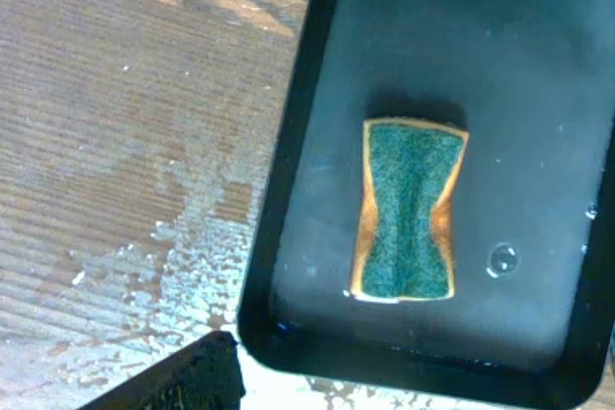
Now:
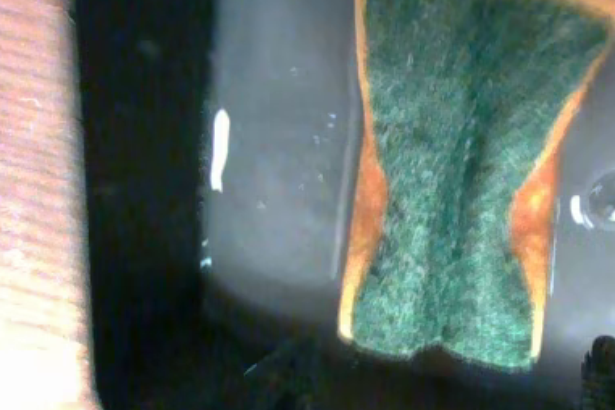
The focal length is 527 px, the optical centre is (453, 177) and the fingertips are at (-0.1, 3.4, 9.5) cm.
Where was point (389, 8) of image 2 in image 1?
[379, 136]
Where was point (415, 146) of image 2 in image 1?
[389, 189]
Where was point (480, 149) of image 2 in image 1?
[417, 190]
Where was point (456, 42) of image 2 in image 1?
[403, 148]
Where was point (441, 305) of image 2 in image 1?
[403, 274]
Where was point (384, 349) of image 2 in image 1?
[378, 296]
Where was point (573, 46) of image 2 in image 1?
[449, 146]
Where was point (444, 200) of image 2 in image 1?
[403, 213]
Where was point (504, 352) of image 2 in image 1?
[435, 290]
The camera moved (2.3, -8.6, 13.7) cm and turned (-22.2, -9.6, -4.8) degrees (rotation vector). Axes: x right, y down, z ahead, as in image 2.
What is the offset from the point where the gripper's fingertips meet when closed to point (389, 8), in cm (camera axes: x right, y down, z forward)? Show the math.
In image 1: (379, 136)
Lens distortion: small
Corrected for the turn = (379, 136) rotated by (22.2, 9.6, 4.8) degrees = (479, -89)
Disparity in y = -89 - 8 = -97 px
Pixels from centre = -89 - 177 = -266 px
Depth = (focal length × move down - pixels from centre × move ahead) / disparity = (527 × (-8.6) - (-266) × 13.7) / (-97) = (-4532.2 - (-3644.2)) / (-97) = -888 / (-97) = 9.2 cm
Right of the camera = (x - centre x) × depth / focal length = (389 - 453) × 9.2 / 527 = -1.1 cm
Down from the camera = (y - centre y) × depth / focal length = (8 - 177) × 9.2 / 527 = -3.0 cm
Offset = (right, down, depth) - fingertips = (-1.1, -3.0, 9.2) - (-0.1, 3.4, 9.5) = (-1.0, -6.4, -0.3) cm
Would closing now pinch that exact spot? no
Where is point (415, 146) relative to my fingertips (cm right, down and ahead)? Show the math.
In image 1: (389, 189)
Lens distortion: small
Corrected for the turn = (389, 189) rotated by (22.2, 9.6, 4.8) degrees = (486, -26)
Disparity in y = -26 - 146 = -172 px
Pixels from centre = -26 - 177 = -203 px
Depth = (focal length × move down - pixels from centre × move ahead) / disparity = (527 × (-8.6) - (-203) × 13.7) / (-172) = (-4532.2 - (-2781.1)) / (-172) = -1751.1 / (-172) = 10.2 cm
Right of the camera = (x - centre x) × depth / focal length = (415 - 453) × 10.2 / 527 = -0.7 cm
Down from the camera = (y - centre y) × depth / focal length = (146 - 177) × 10.2 / 527 = -0.6 cm
Offset = (right, down, depth) - fingertips = (-0.7, -0.6, 10.2) - (-0.1, 3.4, 9.5) = (-0.6, -4.0, 0.7) cm
Would closing now pinch that exact spot? no
